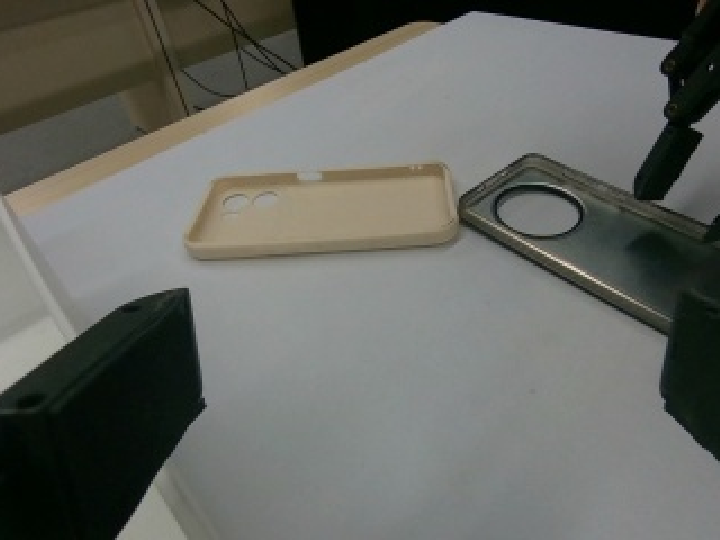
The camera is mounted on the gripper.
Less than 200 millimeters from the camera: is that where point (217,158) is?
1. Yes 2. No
2. No
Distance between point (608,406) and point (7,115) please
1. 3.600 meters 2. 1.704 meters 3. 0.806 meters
2. 1.704 meters
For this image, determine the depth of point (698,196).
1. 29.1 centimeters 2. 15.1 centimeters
1. 29.1 centimeters
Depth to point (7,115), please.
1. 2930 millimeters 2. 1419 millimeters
2. 1419 millimeters
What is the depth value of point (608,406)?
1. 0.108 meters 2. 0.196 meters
2. 0.196 meters
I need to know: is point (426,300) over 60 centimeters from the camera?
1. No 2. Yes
1. No
